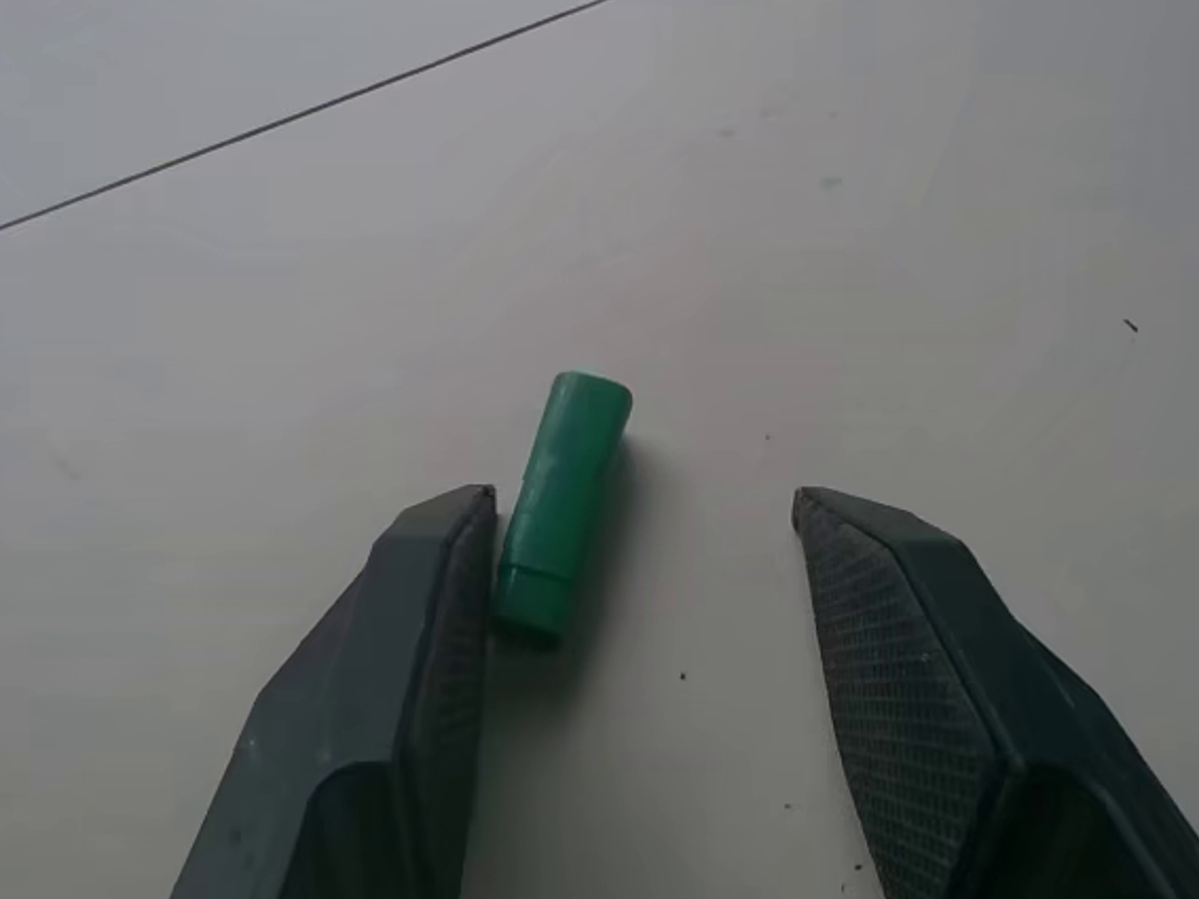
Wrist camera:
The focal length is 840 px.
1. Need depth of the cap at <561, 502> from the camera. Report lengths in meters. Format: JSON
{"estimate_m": 0.098}
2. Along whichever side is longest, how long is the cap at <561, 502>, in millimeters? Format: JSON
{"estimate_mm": 33}
